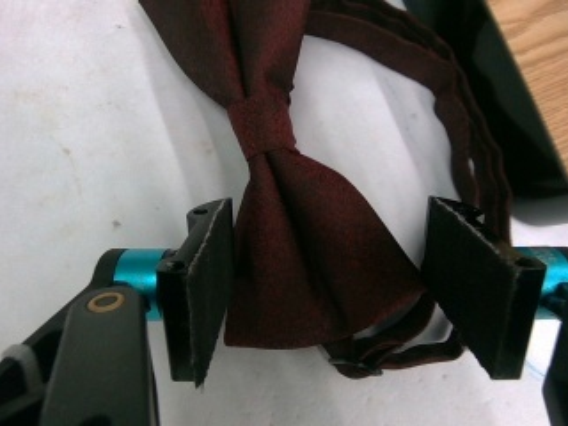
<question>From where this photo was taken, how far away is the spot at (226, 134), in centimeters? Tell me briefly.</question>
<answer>It's roughly 12.4 cm from the lens.</answer>
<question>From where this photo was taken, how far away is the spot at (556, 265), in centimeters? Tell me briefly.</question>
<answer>It's roughly 6.9 cm from the lens.</answer>
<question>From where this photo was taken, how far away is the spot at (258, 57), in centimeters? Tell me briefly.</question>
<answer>It's roughly 8.7 cm from the lens.</answer>
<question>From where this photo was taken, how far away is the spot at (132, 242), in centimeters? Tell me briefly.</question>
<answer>It's roughly 11.2 cm from the lens.</answer>
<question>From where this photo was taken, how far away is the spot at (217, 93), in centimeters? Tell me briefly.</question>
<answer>It's roughly 9.5 cm from the lens.</answer>
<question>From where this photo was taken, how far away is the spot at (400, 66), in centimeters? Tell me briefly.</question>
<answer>It's roughly 13.7 cm from the lens.</answer>
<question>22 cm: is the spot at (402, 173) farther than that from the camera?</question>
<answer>No</answer>
